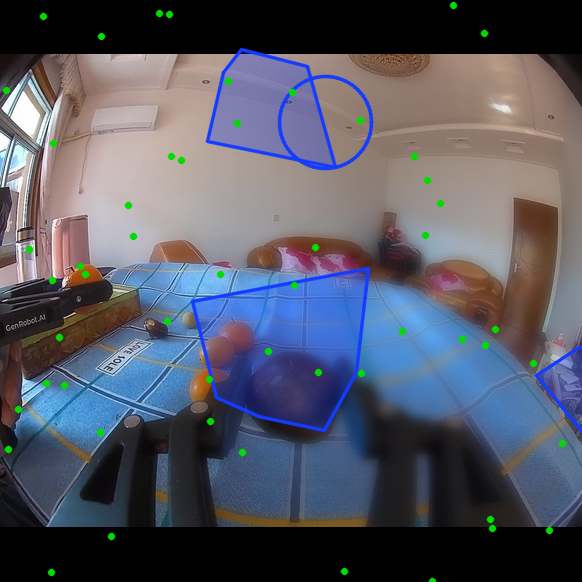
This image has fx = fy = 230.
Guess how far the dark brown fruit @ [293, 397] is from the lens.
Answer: 9 centimeters
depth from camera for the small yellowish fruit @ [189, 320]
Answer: 35 centimeters
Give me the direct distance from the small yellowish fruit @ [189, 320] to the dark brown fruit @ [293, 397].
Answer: 31 centimeters
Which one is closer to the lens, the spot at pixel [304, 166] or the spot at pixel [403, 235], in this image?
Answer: the spot at pixel [304, 166]
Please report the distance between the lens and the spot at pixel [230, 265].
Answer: 230 centimeters
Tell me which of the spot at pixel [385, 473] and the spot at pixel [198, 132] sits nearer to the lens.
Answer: the spot at pixel [385, 473]
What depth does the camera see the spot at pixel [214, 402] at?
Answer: 7 centimeters
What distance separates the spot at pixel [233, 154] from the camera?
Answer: 252 centimeters
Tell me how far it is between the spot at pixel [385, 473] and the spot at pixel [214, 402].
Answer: 6 centimeters
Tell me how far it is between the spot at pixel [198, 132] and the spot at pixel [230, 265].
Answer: 175 centimeters
